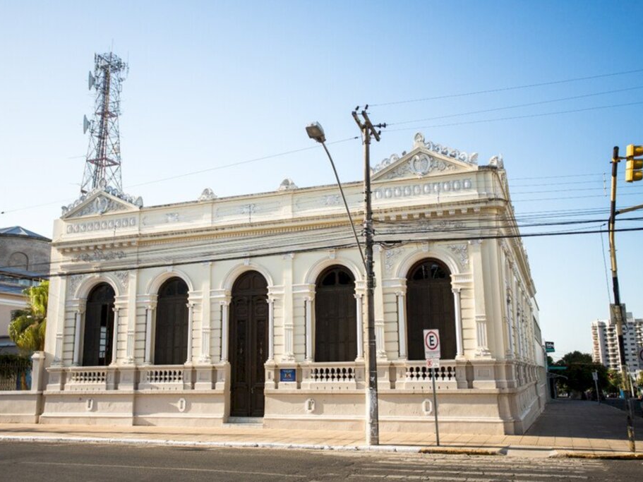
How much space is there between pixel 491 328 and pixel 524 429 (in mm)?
3574

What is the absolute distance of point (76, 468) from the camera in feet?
43.3

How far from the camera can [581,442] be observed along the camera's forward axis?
1788 cm

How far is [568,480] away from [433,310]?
397 inches

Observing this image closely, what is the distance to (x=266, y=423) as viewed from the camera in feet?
71.3

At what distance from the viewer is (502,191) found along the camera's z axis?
22.4m

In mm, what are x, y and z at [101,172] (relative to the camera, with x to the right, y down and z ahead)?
(-17728, -5512, 50952)

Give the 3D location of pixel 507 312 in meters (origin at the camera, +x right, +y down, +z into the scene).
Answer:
(6.38, 2.47, 21.70)

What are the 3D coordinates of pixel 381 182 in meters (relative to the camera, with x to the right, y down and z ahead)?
(2.08, -2.03, 21.99)

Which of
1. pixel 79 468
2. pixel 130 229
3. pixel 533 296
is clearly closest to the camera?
pixel 79 468

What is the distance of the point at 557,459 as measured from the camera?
14444mm

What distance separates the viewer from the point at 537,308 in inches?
2307

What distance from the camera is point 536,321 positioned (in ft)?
170

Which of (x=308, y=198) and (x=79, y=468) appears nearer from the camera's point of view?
(x=79, y=468)

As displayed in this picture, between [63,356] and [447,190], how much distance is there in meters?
16.5

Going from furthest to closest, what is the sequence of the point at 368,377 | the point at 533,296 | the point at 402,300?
the point at 533,296
the point at 402,300
the point at 368,377

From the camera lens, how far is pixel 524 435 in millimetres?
19360

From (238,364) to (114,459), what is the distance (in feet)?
29.5

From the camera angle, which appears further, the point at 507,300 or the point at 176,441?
the point at 507,300

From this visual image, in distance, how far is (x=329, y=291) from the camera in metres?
22.6

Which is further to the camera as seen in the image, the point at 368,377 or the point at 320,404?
the point at 320,404

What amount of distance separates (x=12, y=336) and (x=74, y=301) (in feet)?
22.8

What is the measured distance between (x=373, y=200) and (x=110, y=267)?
11187 millimetres
